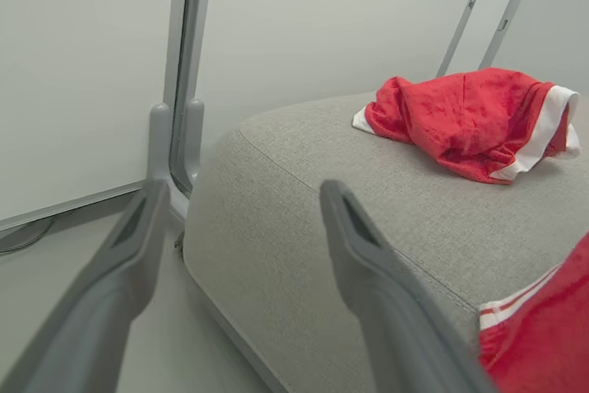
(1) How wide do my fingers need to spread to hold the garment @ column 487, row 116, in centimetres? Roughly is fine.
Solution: 11 centimetres
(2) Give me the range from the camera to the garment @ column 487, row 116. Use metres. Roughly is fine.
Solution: 0.39 metres
